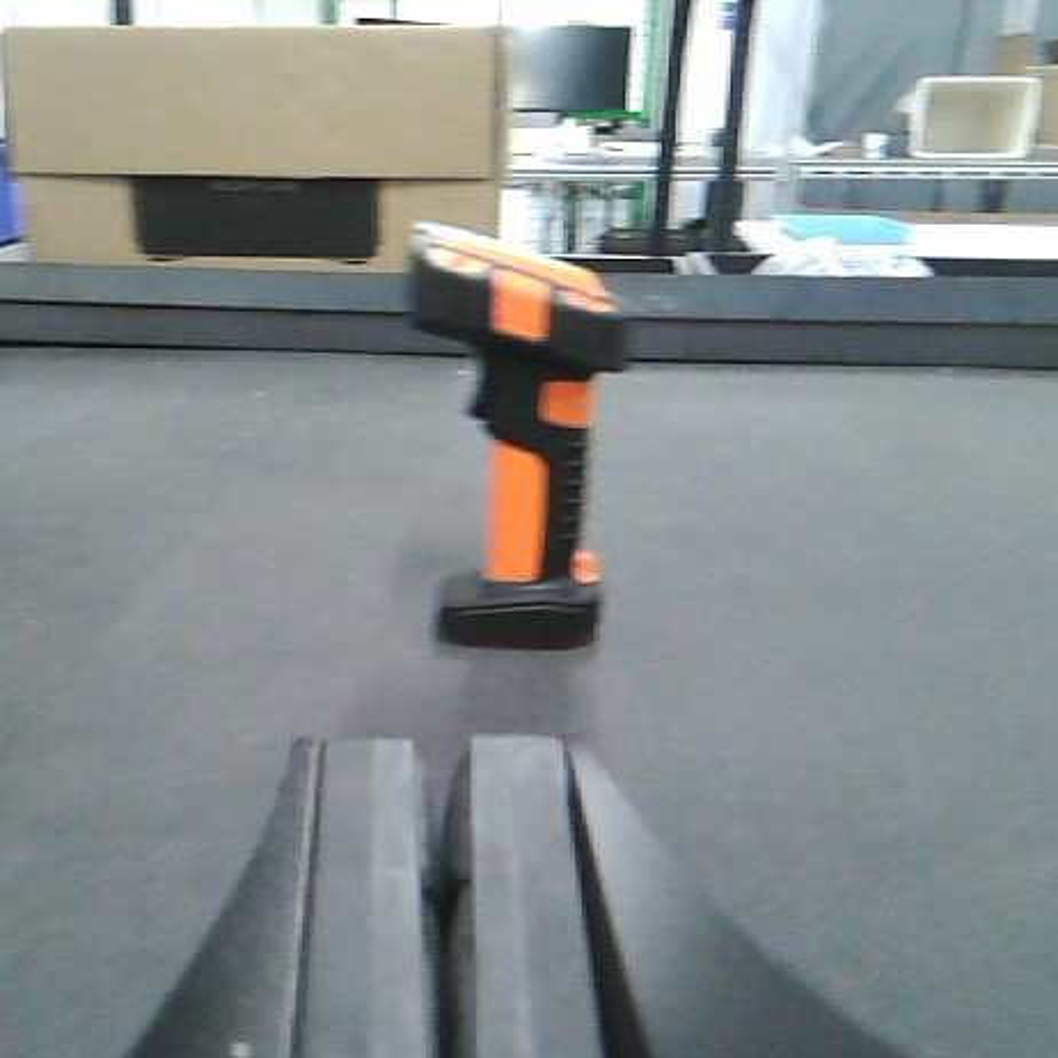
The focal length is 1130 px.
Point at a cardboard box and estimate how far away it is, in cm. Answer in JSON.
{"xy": [218, 147], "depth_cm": 112.6}
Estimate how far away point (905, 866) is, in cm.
37.7
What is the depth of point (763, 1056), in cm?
6.8
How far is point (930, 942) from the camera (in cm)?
34.3
